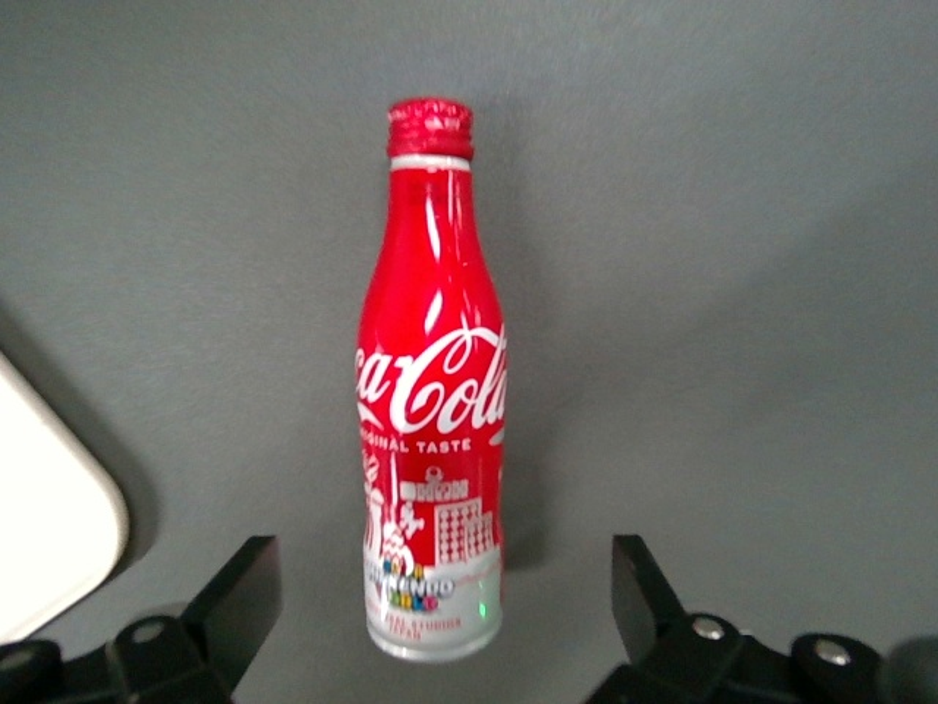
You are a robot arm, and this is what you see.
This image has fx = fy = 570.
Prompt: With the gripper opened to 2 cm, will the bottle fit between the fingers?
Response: no

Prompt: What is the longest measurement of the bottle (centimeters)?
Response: 19 cm

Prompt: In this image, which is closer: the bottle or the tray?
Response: the bottle

